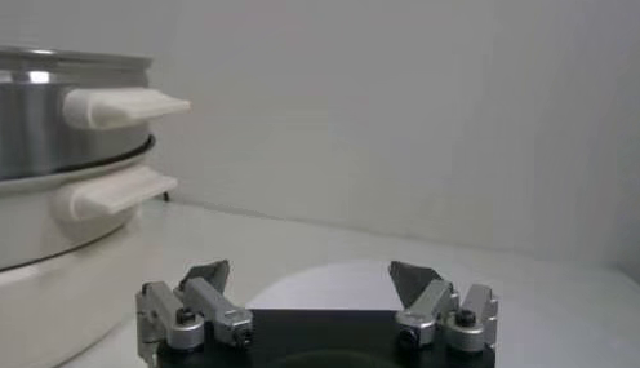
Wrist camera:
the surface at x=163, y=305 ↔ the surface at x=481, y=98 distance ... 19.9 in.
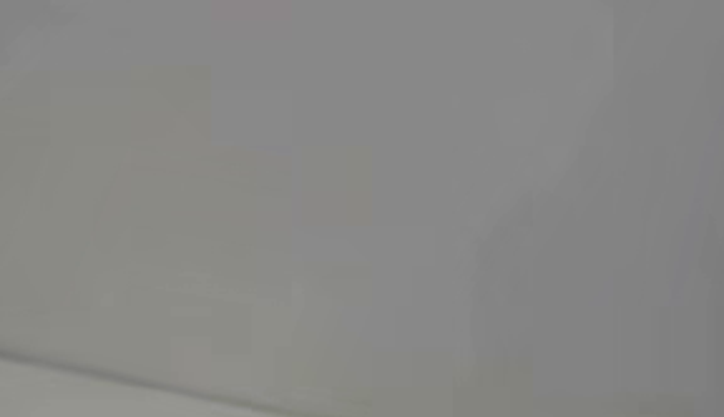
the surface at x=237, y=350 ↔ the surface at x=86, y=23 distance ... 9.2 in.
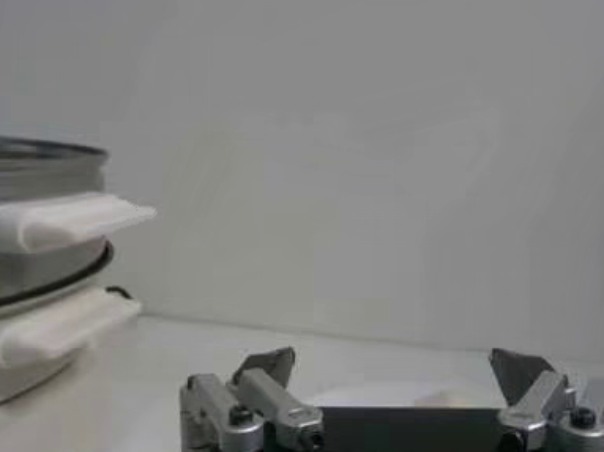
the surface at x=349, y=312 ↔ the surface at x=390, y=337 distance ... 2.3 in.
